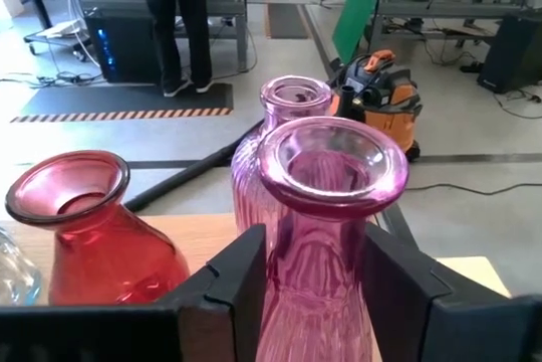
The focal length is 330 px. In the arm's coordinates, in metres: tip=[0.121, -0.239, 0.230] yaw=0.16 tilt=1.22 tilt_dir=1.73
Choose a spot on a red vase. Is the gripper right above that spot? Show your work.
Red vase: pixel (86, 236)
Where the gripper would land: (314, 236)
Gap right in the image ≈ -0.091 m
Gap up in the image ≈ 0.015 m
Image right, in the arm's axes = (cos(yaw), sin(yaw)) = (cos(0.16), sin(0.16)) = (0.987, 0.159)
Image up, in the arm's axes = (-sin(yaw), cos(yaw)) = (-0.159, 0.987)
Move = gap right × image right + gap up × image up = -0.091 × (0.987, 0.159) + 0.015 × (-0.159, 0.987) = (-0.092, 0.000) m
New position = tip + move = (0.121, -0.239) + (-0.092, 0.000) = (0.029, -0.239) m
Distance to move = √((-0.092)² + 0.000²) = 0.092 m
Lined up (within 0.02 m)? 0.092 ≥ 0.02, so no
